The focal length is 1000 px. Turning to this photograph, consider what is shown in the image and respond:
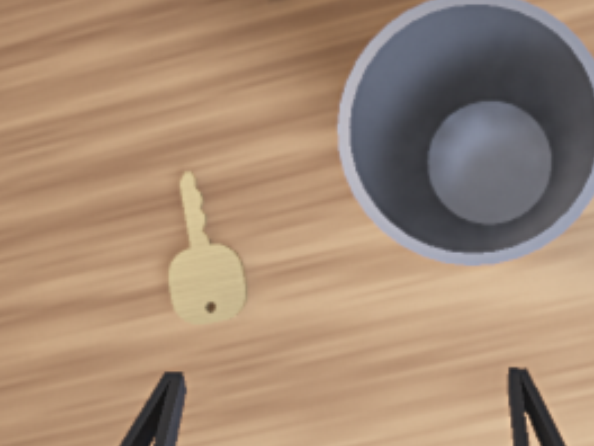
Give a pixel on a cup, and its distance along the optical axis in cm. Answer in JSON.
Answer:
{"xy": [475, 129], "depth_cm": 33.6}

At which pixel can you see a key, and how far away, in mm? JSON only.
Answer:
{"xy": [205, 269], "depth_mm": 358}

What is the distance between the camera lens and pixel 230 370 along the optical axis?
0.358 m

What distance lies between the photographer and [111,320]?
36.9cm

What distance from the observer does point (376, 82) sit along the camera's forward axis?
264 mm

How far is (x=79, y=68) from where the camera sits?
1.230ft
